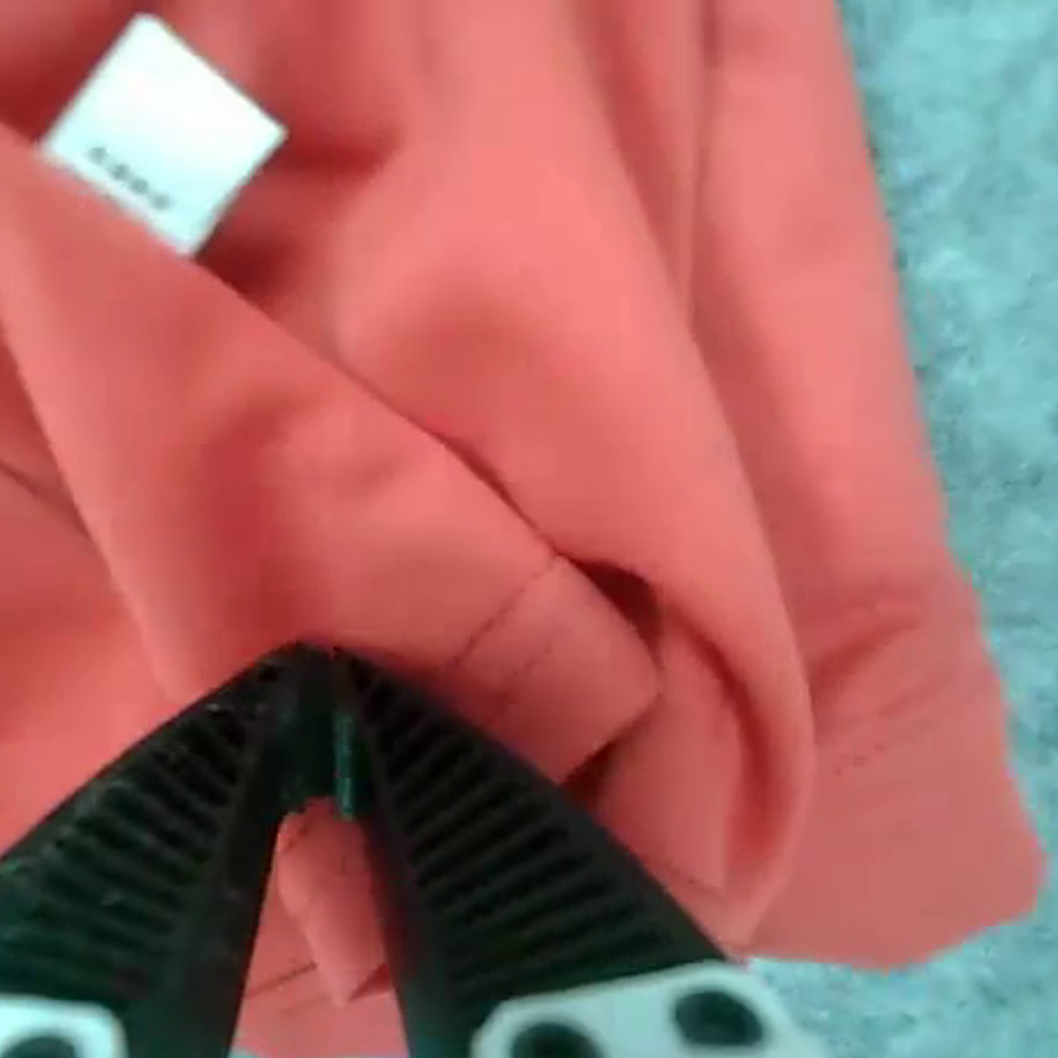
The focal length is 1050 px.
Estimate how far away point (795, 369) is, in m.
0.120
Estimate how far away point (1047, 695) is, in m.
0.152
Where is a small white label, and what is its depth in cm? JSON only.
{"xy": [160, 135], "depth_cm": 10.9}
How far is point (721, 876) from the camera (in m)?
0.139
